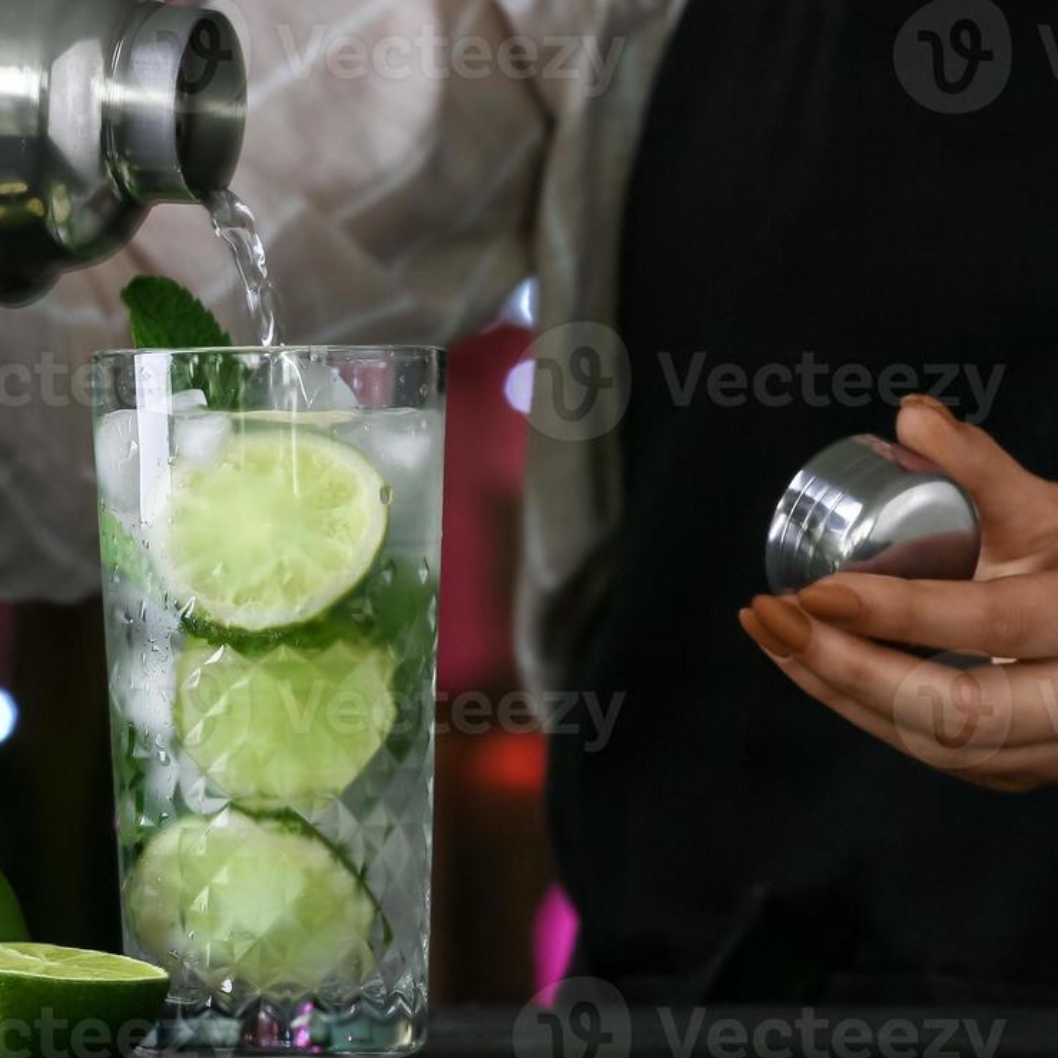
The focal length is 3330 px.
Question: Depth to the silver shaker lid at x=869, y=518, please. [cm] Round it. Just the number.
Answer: 72

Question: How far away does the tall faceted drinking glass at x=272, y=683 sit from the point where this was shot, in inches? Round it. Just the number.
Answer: 28

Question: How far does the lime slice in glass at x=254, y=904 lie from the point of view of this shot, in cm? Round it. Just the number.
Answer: 70

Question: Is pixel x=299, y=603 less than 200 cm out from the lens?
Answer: Yes.

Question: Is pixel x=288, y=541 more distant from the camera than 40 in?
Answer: No.

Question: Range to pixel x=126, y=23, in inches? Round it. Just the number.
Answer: 29

